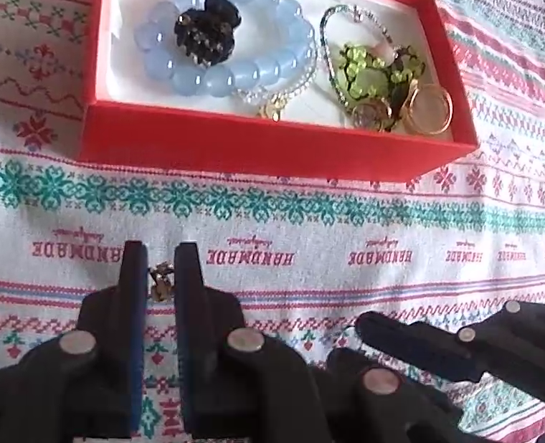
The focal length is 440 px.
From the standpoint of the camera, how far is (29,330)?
139 millimetres

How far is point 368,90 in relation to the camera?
19.4 cm

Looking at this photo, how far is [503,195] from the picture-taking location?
0.287 meters

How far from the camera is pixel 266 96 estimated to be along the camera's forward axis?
0.169 m

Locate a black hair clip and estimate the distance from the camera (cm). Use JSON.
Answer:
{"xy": [206, 31], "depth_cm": 14.7}

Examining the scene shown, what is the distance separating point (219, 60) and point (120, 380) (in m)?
0.121

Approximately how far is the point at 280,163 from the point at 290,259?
0.140ft

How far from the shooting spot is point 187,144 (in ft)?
0.503

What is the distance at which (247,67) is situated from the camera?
15.7 centimetres

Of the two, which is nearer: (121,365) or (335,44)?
(121,365)

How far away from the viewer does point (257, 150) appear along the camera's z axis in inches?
6.53

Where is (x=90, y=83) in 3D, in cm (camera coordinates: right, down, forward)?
(-5.3, -4.0, 11.7)

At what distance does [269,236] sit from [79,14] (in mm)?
134

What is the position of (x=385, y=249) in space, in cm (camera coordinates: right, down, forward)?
(5.8, 1.5, 21.9)

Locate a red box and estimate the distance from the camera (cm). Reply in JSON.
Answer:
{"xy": [269, 145], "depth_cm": 16.3}

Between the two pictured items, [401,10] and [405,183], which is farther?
[405,183]

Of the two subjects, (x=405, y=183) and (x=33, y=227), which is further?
(x=405, y=183)

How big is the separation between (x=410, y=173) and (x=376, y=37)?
71 mm

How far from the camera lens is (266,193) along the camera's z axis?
0.194 metres

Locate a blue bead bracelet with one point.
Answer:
(269, 68)
